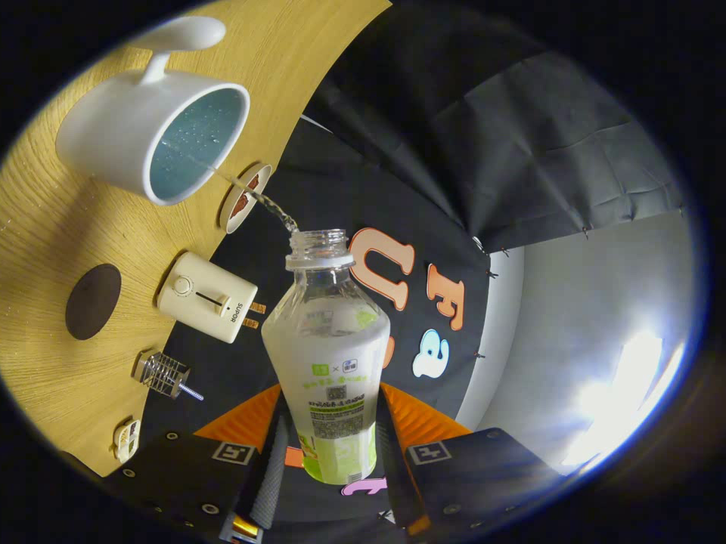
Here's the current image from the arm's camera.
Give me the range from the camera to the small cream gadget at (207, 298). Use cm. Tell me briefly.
Its depth is about 30.2cm.
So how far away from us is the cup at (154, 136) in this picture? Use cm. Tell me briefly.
Around 4.0cm.
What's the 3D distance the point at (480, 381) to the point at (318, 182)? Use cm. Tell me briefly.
About 186.0cm.
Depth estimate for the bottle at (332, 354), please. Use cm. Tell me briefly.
8.7cm from the camera.
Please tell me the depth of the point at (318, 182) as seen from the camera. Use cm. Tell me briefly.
That's 83.8cm.
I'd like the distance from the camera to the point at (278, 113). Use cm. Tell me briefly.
Estimated at 32.3cm.
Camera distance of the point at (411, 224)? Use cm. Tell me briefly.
Around 106.9cm.
